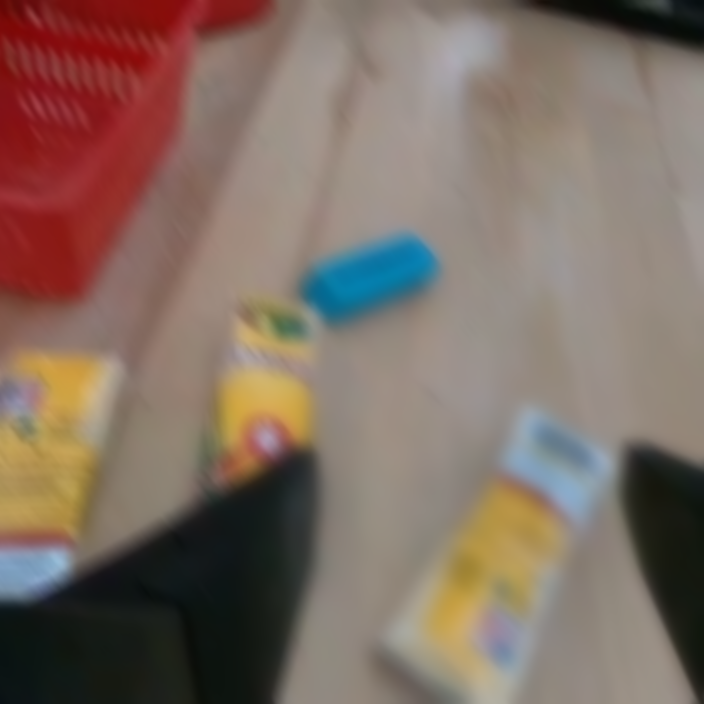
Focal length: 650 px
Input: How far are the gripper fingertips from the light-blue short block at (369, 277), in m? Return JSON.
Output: {"answer_m": 0.163}
